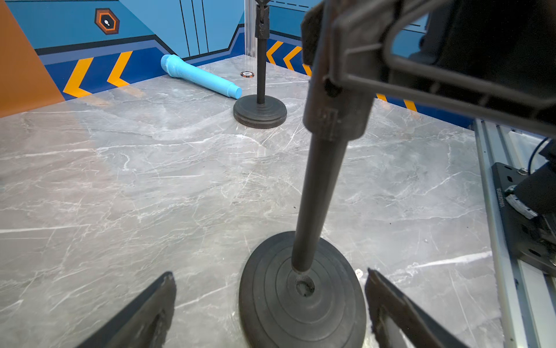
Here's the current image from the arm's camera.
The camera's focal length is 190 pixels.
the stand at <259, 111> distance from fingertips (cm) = 32.7
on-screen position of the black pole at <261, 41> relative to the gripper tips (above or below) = above
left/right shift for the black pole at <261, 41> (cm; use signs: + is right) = -1.8
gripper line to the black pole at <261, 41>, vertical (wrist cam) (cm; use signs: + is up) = +12.1
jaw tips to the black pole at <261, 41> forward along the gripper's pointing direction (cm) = 31.9
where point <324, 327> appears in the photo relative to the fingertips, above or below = below
